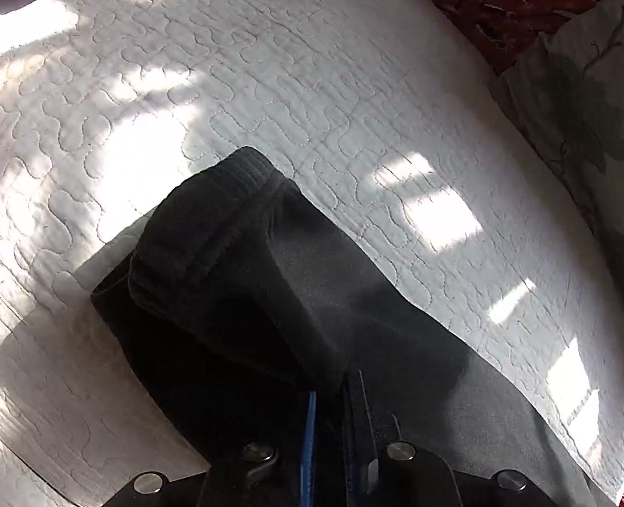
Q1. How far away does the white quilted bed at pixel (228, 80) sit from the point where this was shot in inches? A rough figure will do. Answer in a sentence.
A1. From where the picture was taken, the white quilted bed at pixel (228, 80) is about 9 in away.

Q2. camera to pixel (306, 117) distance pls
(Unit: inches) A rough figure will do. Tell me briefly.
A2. Pixel (306, 117) sits 9 in from the camera.

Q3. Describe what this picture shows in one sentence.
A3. A dark piece of clothing lies on a white quilted bedspread with patches of sunlight, with a black gripper reaching in from the bottom edge.

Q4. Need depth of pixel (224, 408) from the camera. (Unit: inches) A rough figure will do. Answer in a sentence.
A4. In this image, the depth of pixel (224, 408) is roughly 7 in.

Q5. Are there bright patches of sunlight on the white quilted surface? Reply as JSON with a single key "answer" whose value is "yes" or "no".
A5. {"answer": "yes"}

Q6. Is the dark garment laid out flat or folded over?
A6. Partly folded over

